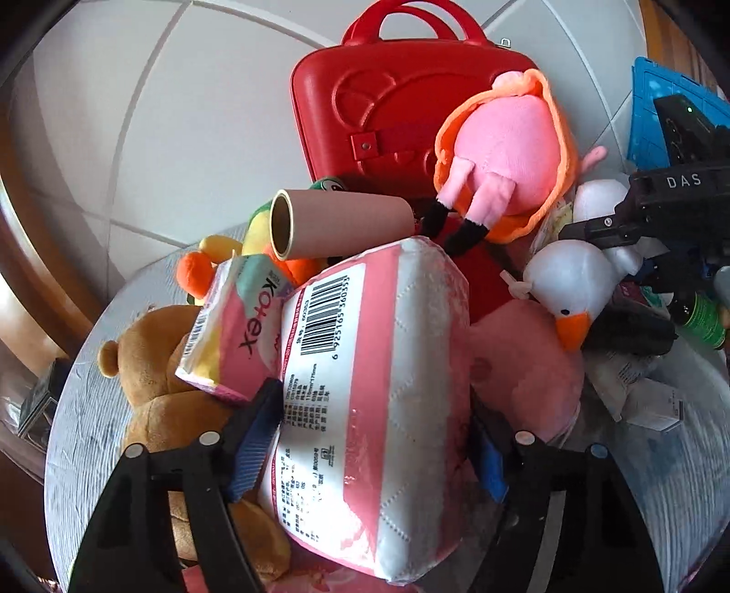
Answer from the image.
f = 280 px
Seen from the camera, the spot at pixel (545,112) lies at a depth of 11.1 cm.
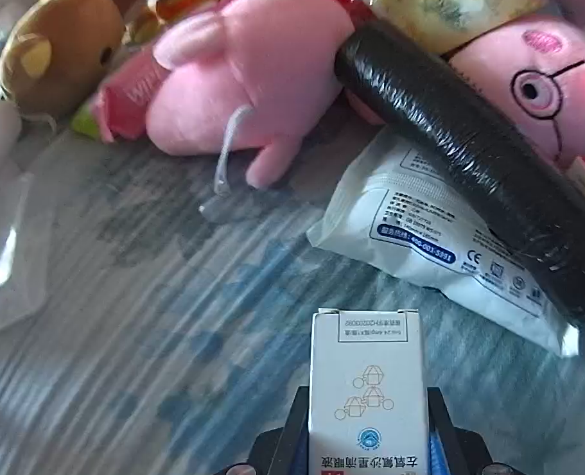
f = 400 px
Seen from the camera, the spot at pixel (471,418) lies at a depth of 12.1 cm.
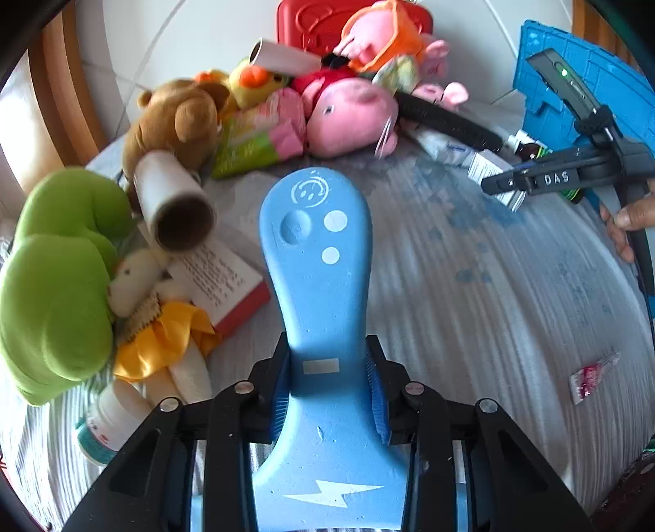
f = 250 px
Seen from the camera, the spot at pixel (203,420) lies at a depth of 6.4 cm.
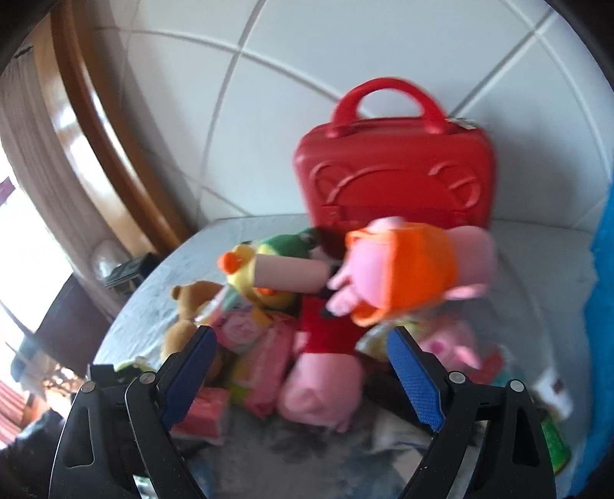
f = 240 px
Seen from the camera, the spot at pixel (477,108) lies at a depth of 26.7 cm.
